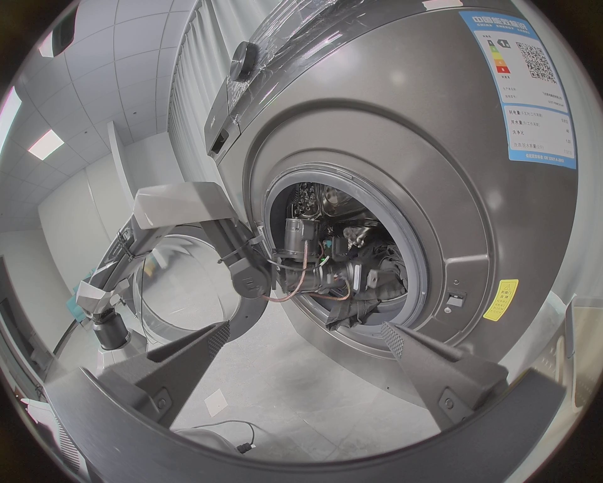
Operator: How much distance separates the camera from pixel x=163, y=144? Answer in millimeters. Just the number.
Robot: 2536
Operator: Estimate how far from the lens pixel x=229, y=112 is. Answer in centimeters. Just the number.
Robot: 21.7
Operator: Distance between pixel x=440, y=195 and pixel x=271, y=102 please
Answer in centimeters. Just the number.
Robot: 20.9
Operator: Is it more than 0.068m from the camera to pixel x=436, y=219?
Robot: Yep.
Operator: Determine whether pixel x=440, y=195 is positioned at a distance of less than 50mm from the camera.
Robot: Nope.
